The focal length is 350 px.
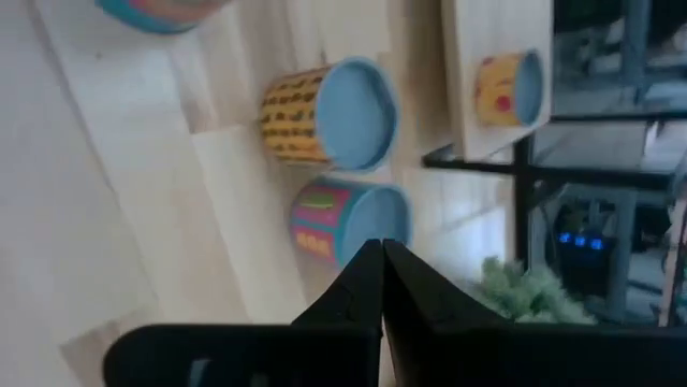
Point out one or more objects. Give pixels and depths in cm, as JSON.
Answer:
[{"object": "pink-and-green can", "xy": [346, 221], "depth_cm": 21.1}, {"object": "yellow-patterned can", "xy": [326, 116], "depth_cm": 19.0}]

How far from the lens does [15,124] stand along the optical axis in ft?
0.475

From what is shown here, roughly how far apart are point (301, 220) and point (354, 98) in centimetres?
9.0

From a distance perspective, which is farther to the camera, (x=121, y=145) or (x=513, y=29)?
(x=513, y=29)

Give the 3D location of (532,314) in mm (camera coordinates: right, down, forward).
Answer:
(164, 104, 306)

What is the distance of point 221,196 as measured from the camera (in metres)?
0.213

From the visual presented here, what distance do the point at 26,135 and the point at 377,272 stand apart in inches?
6.49

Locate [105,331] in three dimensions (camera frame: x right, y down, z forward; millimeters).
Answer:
(-125, 70, 179)

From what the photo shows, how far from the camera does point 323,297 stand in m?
0.069

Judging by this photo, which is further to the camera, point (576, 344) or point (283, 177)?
point (283, 177)

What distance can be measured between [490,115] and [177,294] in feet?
0.918

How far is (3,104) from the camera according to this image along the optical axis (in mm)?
142

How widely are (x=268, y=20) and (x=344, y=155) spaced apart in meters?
0.100

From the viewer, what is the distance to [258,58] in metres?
0.217

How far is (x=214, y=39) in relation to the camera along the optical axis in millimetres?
196

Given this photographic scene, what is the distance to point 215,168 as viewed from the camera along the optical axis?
8.16 inches

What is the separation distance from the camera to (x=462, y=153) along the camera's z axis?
12.73 inches

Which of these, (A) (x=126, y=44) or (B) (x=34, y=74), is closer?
(B) (x=34, y=74)
